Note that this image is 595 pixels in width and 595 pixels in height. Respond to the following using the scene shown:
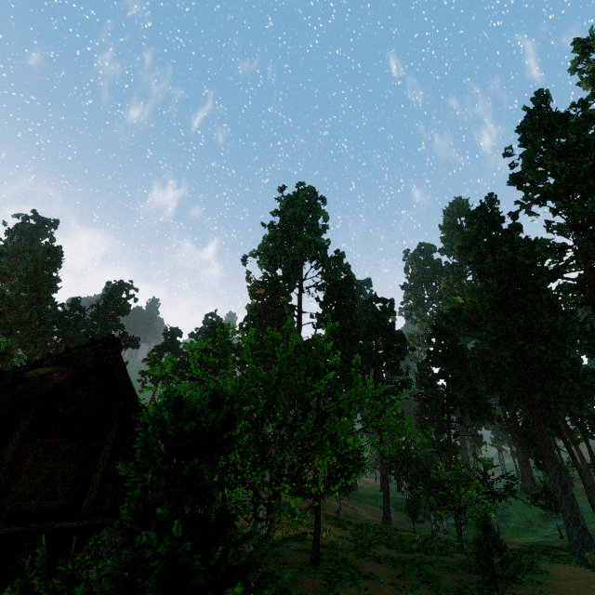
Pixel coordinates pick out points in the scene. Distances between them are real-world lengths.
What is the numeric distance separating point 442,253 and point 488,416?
5134 cm

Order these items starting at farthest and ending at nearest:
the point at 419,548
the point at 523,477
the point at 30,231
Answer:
the point at 30,231 → the point at 523,477 → the point at 419,548

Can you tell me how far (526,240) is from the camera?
35000mm

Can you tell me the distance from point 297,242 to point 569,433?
48.9 metres

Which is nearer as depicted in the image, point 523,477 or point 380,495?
point 380,495

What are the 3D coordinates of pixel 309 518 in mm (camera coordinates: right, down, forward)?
(1123, 21338, 28750)

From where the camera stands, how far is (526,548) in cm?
2400

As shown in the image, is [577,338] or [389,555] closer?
[389,555]

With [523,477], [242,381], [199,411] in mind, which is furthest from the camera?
[523,477]

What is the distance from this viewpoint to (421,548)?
73.0ft

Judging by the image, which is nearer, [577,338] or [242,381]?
[242,381]

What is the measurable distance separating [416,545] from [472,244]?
33.7m

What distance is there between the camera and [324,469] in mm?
6949

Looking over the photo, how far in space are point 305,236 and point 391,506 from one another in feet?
138

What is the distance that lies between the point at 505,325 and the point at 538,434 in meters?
9.74

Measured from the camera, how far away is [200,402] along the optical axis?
3.29m

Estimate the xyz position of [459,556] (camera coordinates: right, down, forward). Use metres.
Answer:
(11.29, 18.02, 20.70)

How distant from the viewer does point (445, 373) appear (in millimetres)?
36125

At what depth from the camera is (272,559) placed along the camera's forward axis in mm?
16406

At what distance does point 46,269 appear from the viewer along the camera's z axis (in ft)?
177

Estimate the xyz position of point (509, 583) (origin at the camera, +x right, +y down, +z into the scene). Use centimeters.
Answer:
(1191, 1610, 1675)

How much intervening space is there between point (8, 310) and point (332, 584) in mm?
61472

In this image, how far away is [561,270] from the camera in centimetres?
3138
